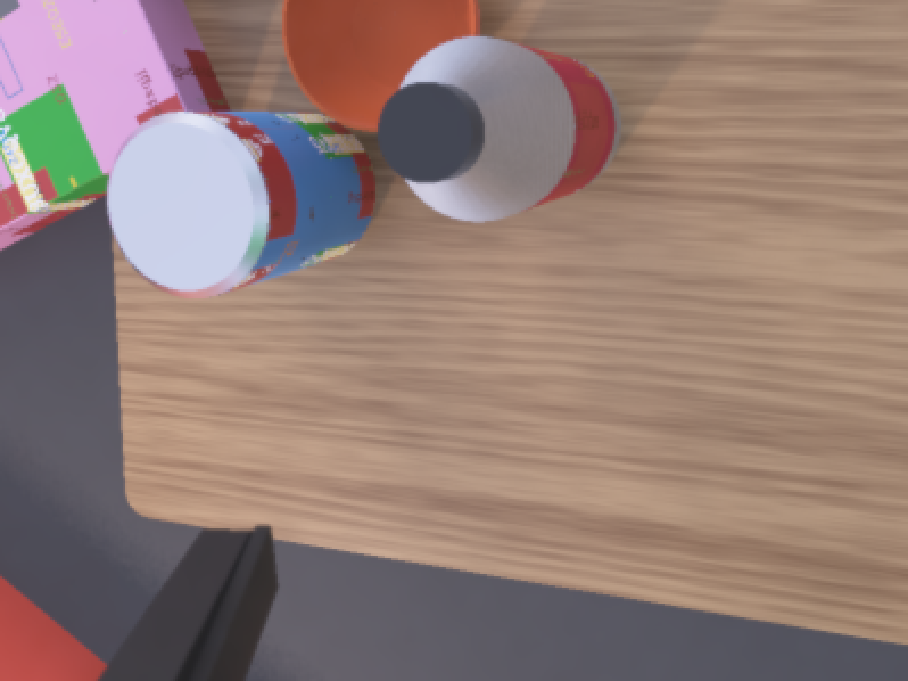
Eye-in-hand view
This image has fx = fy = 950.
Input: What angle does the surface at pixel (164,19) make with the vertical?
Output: 0 degrees
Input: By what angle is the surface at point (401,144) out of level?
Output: 0 degrees
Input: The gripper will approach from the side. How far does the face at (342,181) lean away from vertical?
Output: 0 degrees
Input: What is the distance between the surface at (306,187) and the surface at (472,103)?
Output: 13.1 centimeters
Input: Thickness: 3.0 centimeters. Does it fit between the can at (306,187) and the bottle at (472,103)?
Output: yes
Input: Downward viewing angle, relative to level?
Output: 67 degrees
